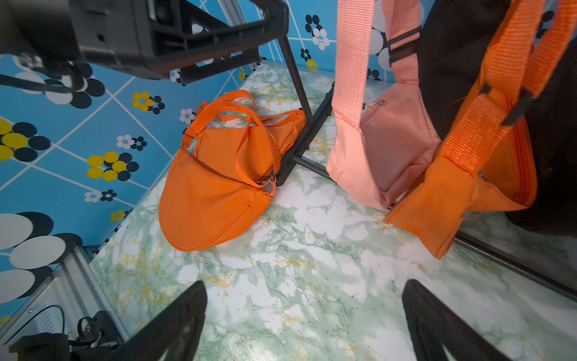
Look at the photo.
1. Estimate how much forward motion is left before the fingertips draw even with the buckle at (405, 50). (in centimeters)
29.5 cm.
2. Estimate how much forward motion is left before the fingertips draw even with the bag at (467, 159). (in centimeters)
10.2 cm.
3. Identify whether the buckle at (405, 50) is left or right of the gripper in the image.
Right.
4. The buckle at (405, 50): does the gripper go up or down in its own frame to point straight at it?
Up.
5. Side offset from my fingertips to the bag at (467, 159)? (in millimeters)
Right: 145 mm.
